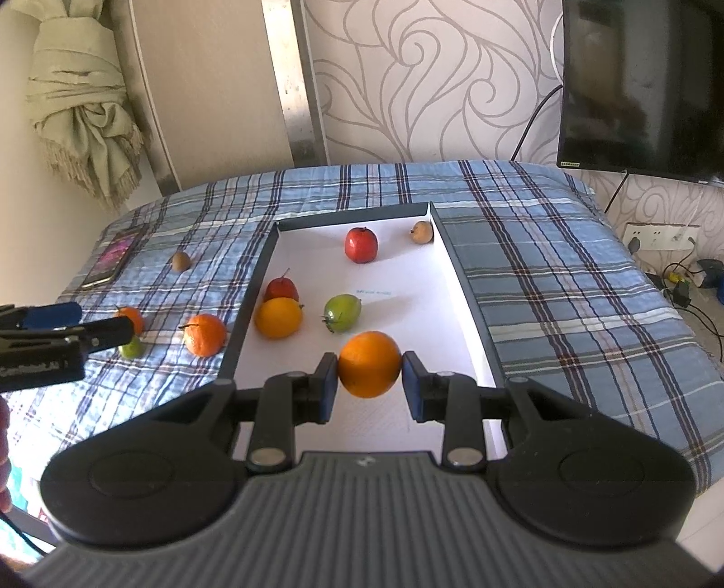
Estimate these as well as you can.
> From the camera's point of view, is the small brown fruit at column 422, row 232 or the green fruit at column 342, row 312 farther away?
small brown fruit
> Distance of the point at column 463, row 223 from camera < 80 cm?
Yes
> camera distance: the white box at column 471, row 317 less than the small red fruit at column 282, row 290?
Yes
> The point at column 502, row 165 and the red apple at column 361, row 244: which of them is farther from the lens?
point at column 502, row 165
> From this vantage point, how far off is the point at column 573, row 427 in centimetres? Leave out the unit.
5.8
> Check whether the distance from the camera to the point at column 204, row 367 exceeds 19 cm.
Yes
